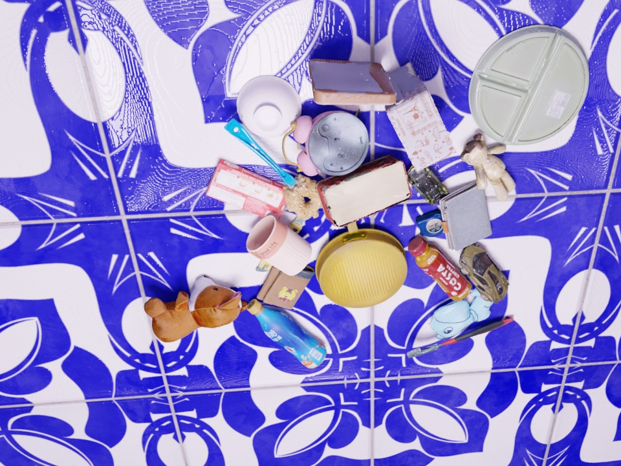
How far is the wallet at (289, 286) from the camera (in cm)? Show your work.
Endpoints: (308, 265), (280, 307)
True size ≈ 10.8 cm
Size in the image = sqrt((308 - 280)^2 + (307 - 265)^2) = 50 px
Focal length ≈ 590 px
Depth = focal length * true size / size in the image = 590 * 10.8 / 50 = 127.4 cm
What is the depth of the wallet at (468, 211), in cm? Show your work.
Endpoints: (460, 188), (473, 243)
True size ≈ 11.8 cm
Size in the image = sqrt((473 - 460)^2 + (243 - 188)^2) = 57 px
Depth = focal length * true size / size in the image = 590 * 11.8 / 57 = 122.1 cm
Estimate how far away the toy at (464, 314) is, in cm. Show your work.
Endpoints: (432, 329), (487, 300)
True size ≈ 14.4 cm
Size in the image = sqrt((487 - 432)^2 + (329 - 300)^2) = 62 px
Depth = focal length * true size / size in the image = 590 * 14.4 / 62 = 137.0 cm
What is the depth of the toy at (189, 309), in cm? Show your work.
Endpoints: (151, 328), (240, 292)
True size ≈ 20.2 cm
Size in the image = sqrt((240 - 151)^2 + (328 - 292)^2) = 96 px
Depth = focal length * true size / size in the image = 590 * 20.2 / 96 = 124.1 cm
